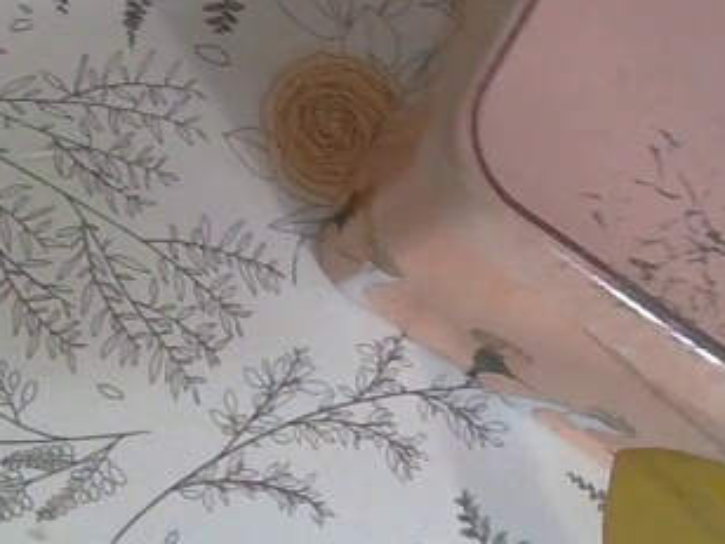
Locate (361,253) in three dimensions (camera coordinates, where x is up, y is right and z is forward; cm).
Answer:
(0.4, -0.1, 19.5)

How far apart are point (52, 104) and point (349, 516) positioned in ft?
0.382

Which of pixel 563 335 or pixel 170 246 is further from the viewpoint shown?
pixel 170 246

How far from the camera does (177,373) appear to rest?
0.677ft

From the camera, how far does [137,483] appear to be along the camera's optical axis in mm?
200

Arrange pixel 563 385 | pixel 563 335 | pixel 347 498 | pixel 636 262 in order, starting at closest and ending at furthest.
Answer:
pixel 636 262, pixel 563 335, pixel 563 385, pixel 347 498

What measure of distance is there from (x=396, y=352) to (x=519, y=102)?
9.2cm

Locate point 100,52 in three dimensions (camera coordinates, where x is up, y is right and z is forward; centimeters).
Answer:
(5.3, -6.3, 21.2)

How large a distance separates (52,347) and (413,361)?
3.30 inches

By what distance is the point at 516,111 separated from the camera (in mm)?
145

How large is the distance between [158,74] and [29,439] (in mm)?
89

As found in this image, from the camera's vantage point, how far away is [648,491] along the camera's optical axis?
9.0cm

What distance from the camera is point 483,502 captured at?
8.84 inches

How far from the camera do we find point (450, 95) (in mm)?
155

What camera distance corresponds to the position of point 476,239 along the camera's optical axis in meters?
0.153

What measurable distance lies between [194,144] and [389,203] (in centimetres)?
6.4

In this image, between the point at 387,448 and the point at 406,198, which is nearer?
the point at 406,198

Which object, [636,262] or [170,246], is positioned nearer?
[636,262]

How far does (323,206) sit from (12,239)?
2.90 inches

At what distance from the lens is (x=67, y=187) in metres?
0.205

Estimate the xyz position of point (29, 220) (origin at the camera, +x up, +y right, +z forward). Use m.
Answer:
(0.012, -0.075, 0.201)

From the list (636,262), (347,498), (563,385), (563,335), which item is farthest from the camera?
(347,498)

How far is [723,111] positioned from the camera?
6.23 inches
